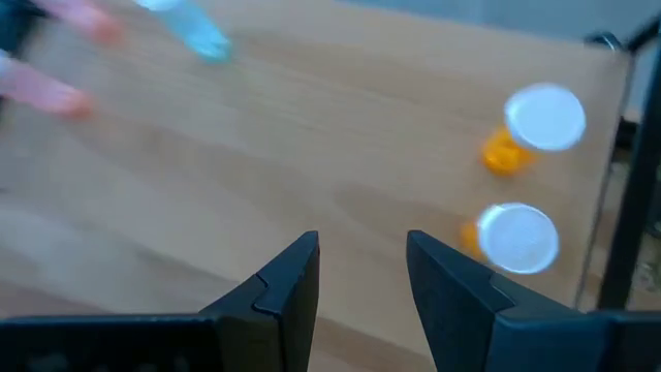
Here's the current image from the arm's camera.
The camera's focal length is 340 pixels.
Operator: quick q: point 605,104 under 6 inches from the cam? (Y/N)
Robot: N
Operator: Check the photo: how much farther is point 603,72 than point 466,316? Report lengths in inches.
Robot: 4.8 inches
Operator: Measure point 603,72 to point 532,168, straight line. Report lengths in inches.
Robot: 2.7 inches
Operator: Point 83,32 or point 570,42, which one's closer?
Robot: Point 570,42
Operator: Find the real distance, not the image one, between point 83,32 and point 539,274. Report lengths in inches.
Robot: 14.3 inches
Operator: If you stretched a string from point 466,316 straight to point 570,42, how long would it be? Report lengths in inches.
Robot: 8.0 inches
Operator: Point 539,274 is how far from the camera? Report lengths in inches.
Robot: 7.0 inches
